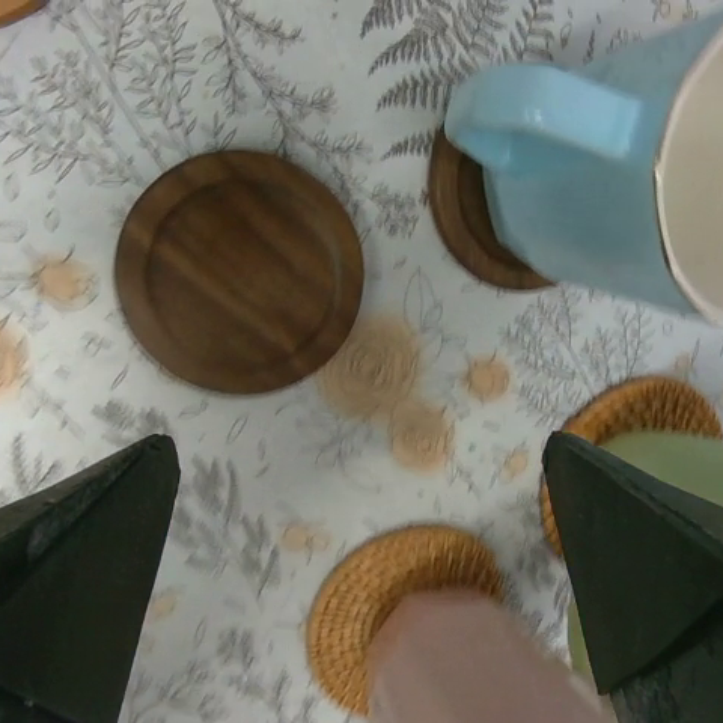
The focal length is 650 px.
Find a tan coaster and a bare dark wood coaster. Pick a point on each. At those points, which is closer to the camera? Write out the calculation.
Tan coaster: at (420, 558), depth ≈ 29.1 cm
Bare dark wood coaster: at (238, 271), depth ≈ 23.6 cm
Compare the depths: 23.6 < 29.1
Closer: bare dark wood coaster
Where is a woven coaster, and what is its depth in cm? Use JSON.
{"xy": [651, 402], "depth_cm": 31.0}
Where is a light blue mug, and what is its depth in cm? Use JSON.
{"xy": [696, 164], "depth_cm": 20.9}
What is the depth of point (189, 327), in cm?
23.5
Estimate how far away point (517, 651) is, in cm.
23.8
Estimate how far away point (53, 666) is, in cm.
9.2
